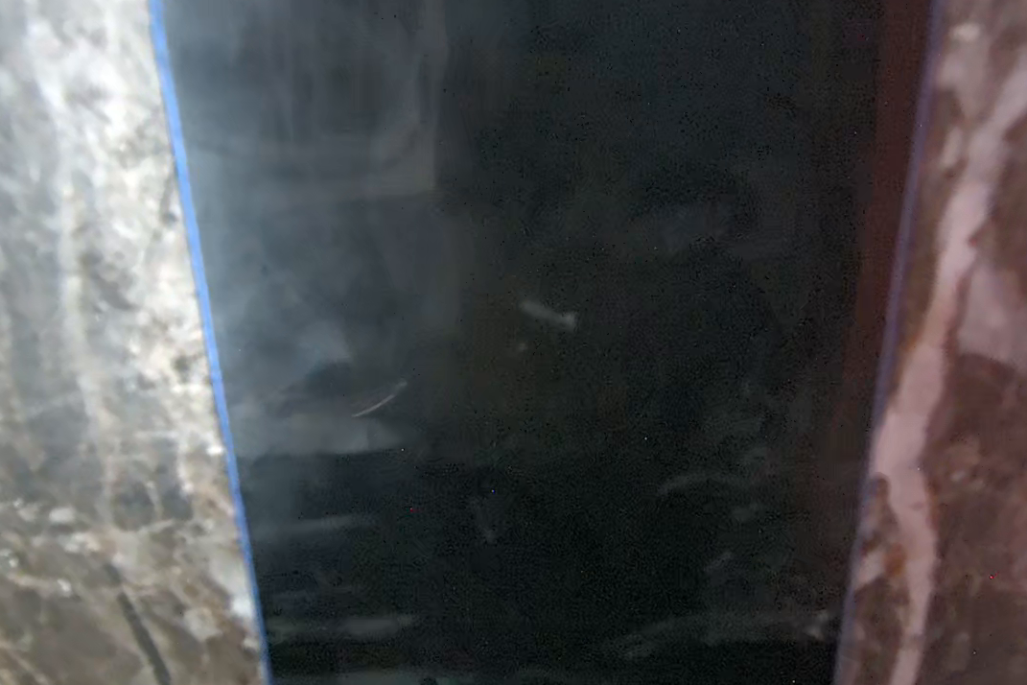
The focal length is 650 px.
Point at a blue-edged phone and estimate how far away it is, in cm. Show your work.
Pixel: (542, 251)
Opposite edges: (217, 394), (875, 394)
Apparent size = 875 - 217 = 658 px
True size ≈ 7.8 cm
Distance = focal length × true size / apparent size = 650 × 7.8 / 658 = 7.7 cm
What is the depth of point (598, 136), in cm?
6.6
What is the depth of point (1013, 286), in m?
0.07
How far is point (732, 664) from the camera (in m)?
0.09
